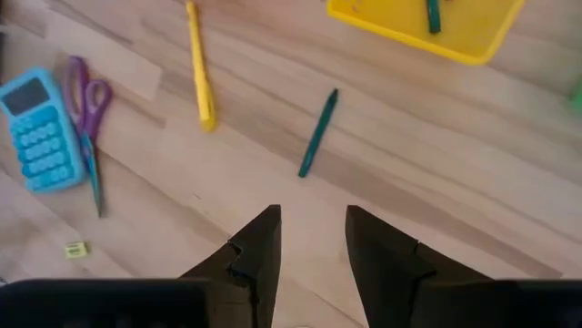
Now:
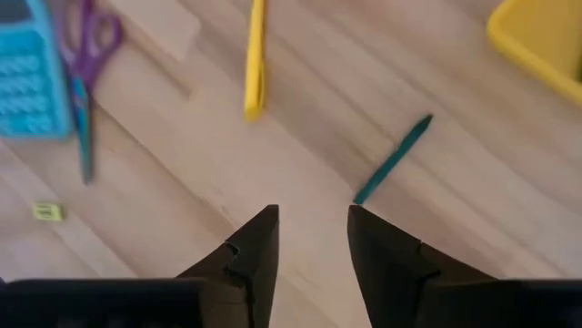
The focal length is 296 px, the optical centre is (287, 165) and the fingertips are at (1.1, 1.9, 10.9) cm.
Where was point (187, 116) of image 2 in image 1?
[164, 141]
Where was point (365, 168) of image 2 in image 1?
[300, 145]
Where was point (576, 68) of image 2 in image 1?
[428, 29]
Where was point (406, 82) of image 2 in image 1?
[311, 69]
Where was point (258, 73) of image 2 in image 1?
[205, 91]
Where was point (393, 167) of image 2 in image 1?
[321, 138]
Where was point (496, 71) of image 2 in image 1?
[371, 43]
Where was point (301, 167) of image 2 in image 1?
[253, 158]
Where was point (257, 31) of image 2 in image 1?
[199, 62]
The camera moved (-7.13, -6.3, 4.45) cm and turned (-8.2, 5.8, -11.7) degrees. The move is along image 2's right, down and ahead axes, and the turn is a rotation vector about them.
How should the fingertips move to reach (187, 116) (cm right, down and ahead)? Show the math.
In image 1: (164, 141)
Lens distortion: small
With the camera's turn undone = (164, 141) rotated by (8.2, -5.8, 11.7) degrees = (136, 66)
Shift in x = 136 - 187 = -51 px
Pixels from centre = 136 - 287 = -151 px
Depth = (focal length * move right - pixels from centre * move ahead) / shift = (296 * (-7.13) - (-151) * 4.45) / (-51) = (-2110.48 - (-671.95)) / (-51) = -1438.53 / (-51) = 28.2 cm
Right of the camera = (x - centre x) * depth / focal length = (187 - 287) * 28.2 / 296 = -9.5 cm
Down from the camera = (y - centre y) * depth / focal length = (116 - 165) * 28.2 / 296 = -4.7 cm
Offset = (right, down, depth) - fingertips = (-9.5, -4.7, 28.2) - (1.1, 1.9, 10.9) = (-10.6, -6.6, 17.3) cm
If I closed now, would that point be between the fingertips? no
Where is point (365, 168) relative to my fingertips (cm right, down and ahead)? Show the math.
In image 1: (300, 145)
Lens distortion: small
With the camera's turn undone = (300, 145) rotated by (8.2, -5.8, 11.7) degrees = (278, 102)
Shift in x = 278 - 365 = -87 px
Pixels from centre = 278 - 287 = -9 px
Depth = (focal length * move right - pixels from centre * move ahead) / shift = (296 * (-7.13) - (-9) * 4.45) / (-87) = (-2110.48 - (-40.05)) / (-87) = -2070.43 / (-87) = 23.8 cm
Right of the camera = (x - centre x) * depth / focal length = (365 - 287) * 23.8 / 296 = 6.3 cm
Down from the camera = (y - centre y) * depth / focal length = (168 - 165) * 23.8 / 296 = 0.2 cm
Offset = (right, down, depth) - fingertips = (6.3, 0.2, 23.8) - (1.1, 1.9, 10.9) = (5.2, -1.7, 12.9) cm
If I closed now, would that point be between the fingertips? no
